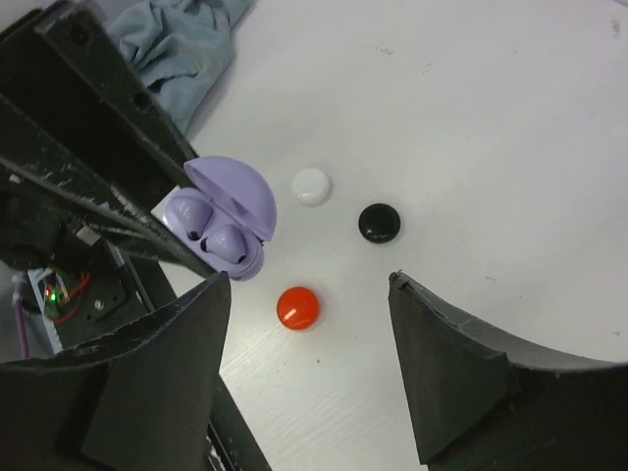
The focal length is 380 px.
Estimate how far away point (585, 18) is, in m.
0.507
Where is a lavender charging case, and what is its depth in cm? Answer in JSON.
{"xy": [238, 198], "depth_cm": 14.4}
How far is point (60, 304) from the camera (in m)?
0.488
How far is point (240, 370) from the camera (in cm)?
43.0
